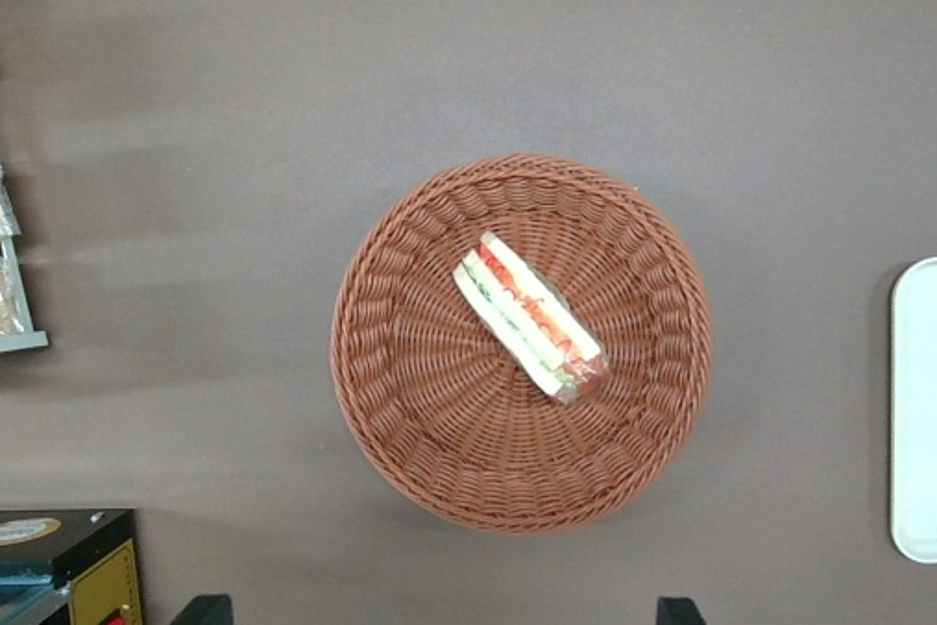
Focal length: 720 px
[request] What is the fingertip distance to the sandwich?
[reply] About 35.6 cm straight-line.
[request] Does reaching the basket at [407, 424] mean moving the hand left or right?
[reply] Left, I think.
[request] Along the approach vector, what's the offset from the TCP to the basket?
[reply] About 43.2 cm, forward only.
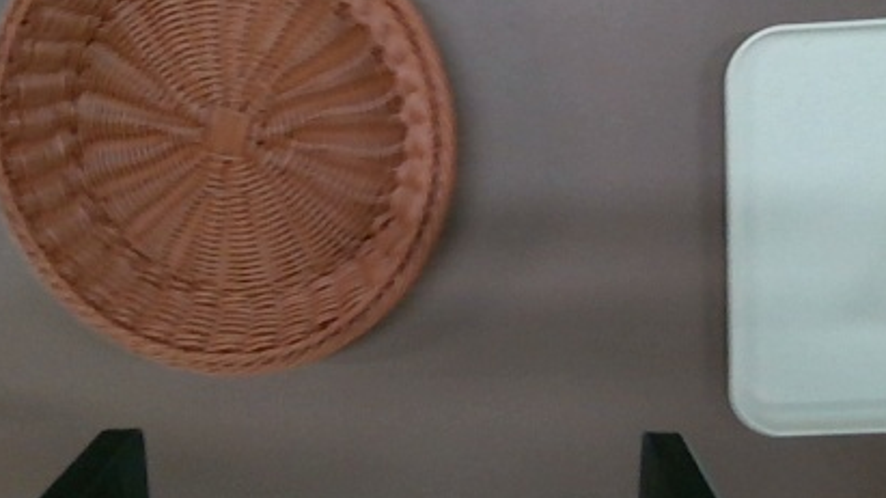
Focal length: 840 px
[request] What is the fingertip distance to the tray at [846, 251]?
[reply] About 44.7 cm straight-line.
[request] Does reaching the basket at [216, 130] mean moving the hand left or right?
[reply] Left, I think.
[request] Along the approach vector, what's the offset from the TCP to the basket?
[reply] About 38.4 cm, forward only.
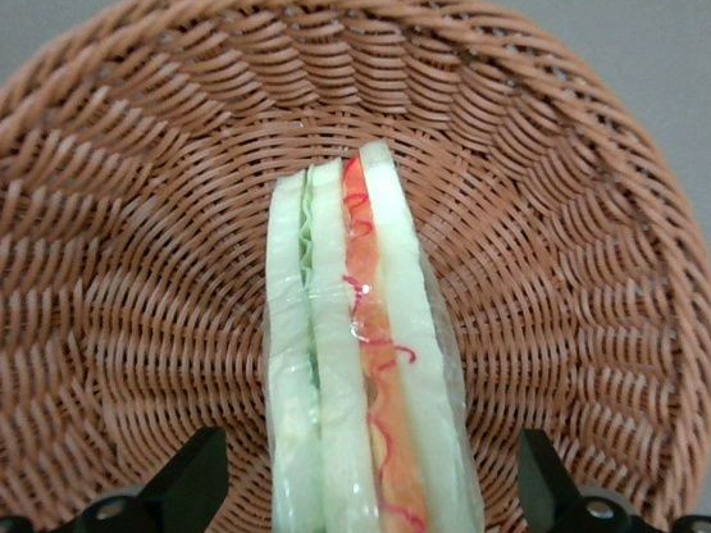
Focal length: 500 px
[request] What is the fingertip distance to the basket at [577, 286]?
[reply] About 10.9 cm straight-line.
